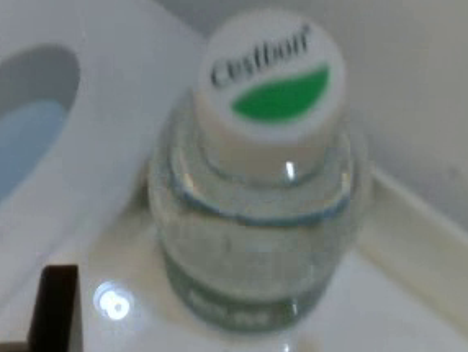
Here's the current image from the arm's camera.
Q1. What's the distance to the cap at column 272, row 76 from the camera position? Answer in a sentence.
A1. From the viewpoint of this photo, the cap at column 272, row 76 is 20.9 cm away.

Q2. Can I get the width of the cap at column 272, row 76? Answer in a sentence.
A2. The estimated width of the cap at column 272, row 76 is 3.1 cm.

